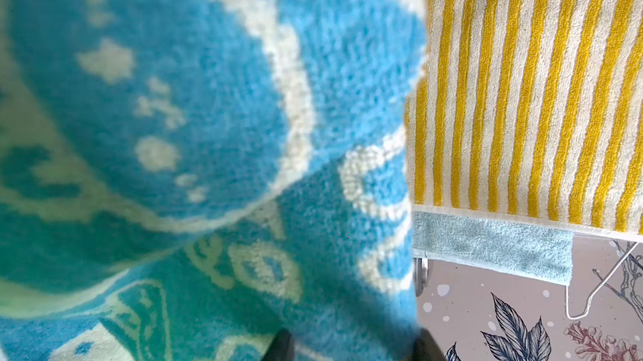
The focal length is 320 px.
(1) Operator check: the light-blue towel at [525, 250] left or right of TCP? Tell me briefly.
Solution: I'm going with right.
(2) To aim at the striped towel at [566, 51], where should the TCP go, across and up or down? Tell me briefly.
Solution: Needs 15.0 cm right and 5.2 cm up to point at the striped towel at [566, 51].
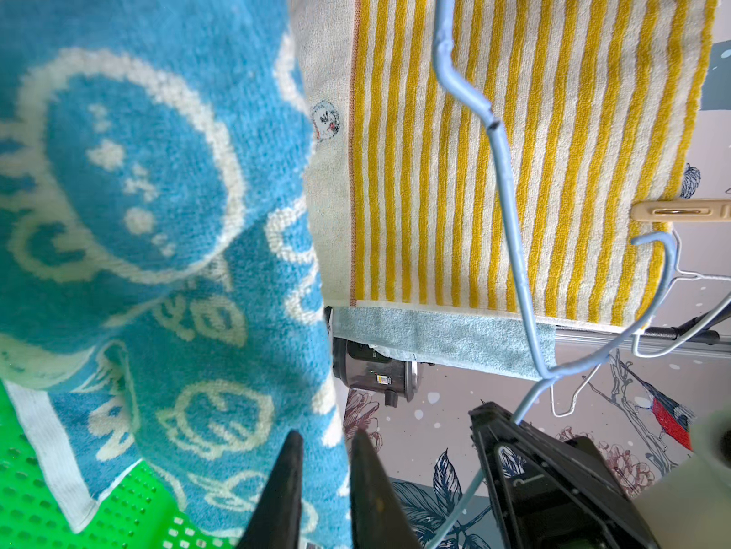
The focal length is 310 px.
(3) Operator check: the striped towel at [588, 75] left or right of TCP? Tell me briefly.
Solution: I'm going with right.
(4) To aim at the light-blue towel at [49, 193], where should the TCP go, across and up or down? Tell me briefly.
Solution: Needs 6.3 cm left and 7.1 cm up to point at the light-blue towel at [49, 193].
